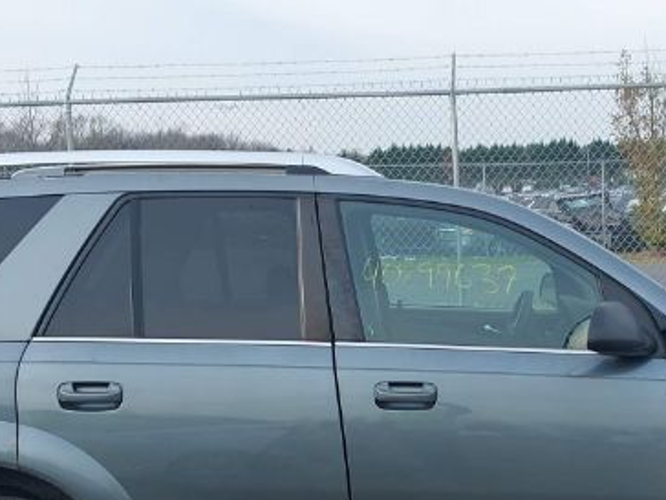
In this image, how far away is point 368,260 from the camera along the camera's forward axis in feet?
15.0

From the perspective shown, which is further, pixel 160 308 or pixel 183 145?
pixel 183 145

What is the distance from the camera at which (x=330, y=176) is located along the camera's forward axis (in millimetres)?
4616

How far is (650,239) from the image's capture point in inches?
383

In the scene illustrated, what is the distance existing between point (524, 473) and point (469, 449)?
0.20m

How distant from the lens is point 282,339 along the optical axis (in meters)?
4.39

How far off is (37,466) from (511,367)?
158cm

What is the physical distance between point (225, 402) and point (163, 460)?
28 centimetres

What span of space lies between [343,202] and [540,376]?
3.02ft

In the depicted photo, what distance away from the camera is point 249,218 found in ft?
15.0

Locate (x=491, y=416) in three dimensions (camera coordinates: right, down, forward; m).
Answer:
(0.52, 0.55, 4.23)

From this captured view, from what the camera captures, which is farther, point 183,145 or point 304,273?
point 183,145

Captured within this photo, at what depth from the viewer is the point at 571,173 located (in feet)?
31.9

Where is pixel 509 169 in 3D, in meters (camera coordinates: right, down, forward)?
(1.31, -0.60, 9.68)

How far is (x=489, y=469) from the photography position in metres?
4.23

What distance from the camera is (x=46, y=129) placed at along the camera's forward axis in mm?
10244

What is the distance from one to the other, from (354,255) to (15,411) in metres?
1.23

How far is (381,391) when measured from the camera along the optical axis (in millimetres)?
4272

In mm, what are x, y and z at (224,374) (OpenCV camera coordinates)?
(-357, 411, 4318)

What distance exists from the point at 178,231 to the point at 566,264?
1343 mm

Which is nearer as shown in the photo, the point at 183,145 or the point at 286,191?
the point at 286,191
